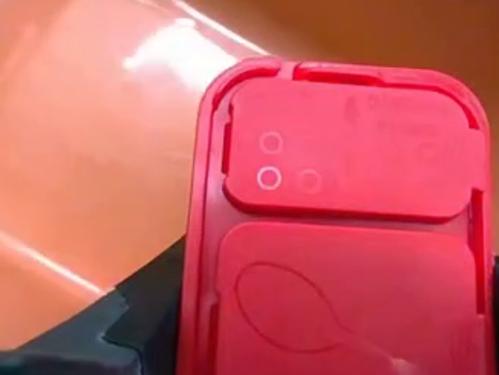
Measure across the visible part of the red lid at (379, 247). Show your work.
Physical size ≈ 4.7 cm
Opposite edges: (187, 247), (489, 247)
Size in the image = 489 - 187 = 302 px
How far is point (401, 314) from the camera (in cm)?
7.2
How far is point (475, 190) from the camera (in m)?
0.078
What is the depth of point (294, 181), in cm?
7.5
